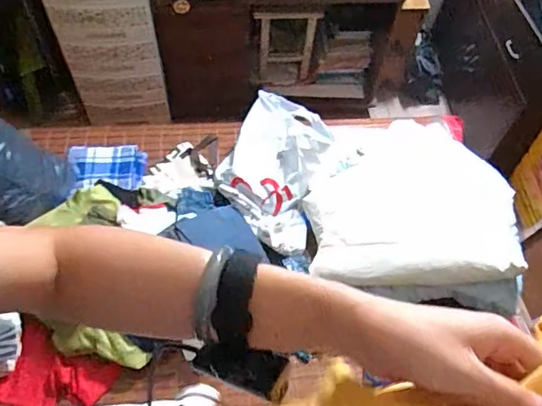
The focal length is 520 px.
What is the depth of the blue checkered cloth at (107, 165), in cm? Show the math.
Edge pixels: (66, 162), (147, 162)
True size: about 25.7 cm
Size in pixels = 147 - 66 = 81 px
Depth = focal length * true size / size in pixels = 520 * 25.7 / 81 = 165.0 cm
